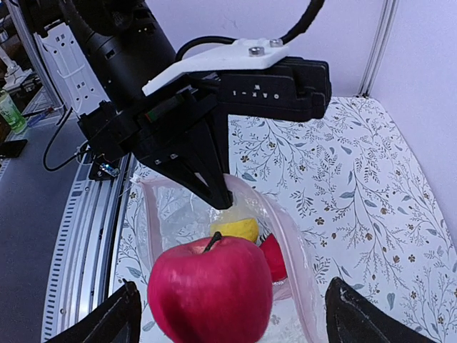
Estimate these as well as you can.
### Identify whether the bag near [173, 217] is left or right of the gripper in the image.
left

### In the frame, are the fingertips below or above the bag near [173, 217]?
below

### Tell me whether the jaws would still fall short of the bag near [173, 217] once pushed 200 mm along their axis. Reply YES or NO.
YES

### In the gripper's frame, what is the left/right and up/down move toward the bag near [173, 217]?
left 10.4 cm, down 18.2 cm

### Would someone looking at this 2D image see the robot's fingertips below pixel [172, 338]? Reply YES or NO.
NO

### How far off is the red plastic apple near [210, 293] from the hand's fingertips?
1.2 cm

